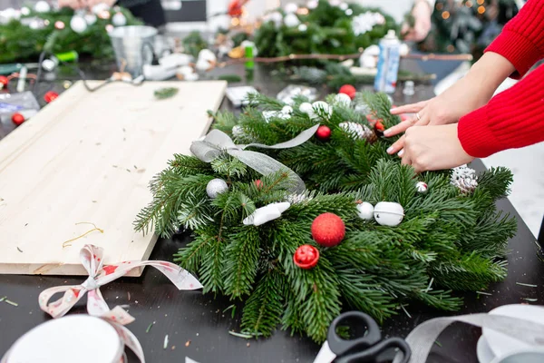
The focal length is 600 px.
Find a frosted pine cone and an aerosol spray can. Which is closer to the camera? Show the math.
Frosted pine cone: at (359, 132), depth ≈ 97.2 cm
Aerosol spray can: at (388, 63), depth ≈ 145.2 cm
Compare the depths: 97.2 < 145.2
Answer: frosted pine cone
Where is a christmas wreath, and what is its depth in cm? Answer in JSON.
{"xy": [325, 220], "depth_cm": 75.7}
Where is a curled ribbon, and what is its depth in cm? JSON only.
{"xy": [249, 157], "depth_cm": 87.5}
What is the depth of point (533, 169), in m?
1.545
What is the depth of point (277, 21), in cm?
171.8
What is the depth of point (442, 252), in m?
0.773
